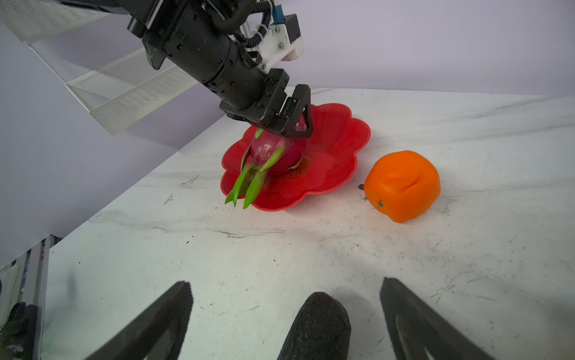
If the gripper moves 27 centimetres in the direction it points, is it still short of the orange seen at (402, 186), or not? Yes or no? no
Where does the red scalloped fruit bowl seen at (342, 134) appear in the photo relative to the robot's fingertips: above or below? above
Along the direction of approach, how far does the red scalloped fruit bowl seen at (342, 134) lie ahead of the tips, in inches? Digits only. 11.1
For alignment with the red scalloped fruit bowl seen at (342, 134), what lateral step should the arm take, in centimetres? right: 10.7
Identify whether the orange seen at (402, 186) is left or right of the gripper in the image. right
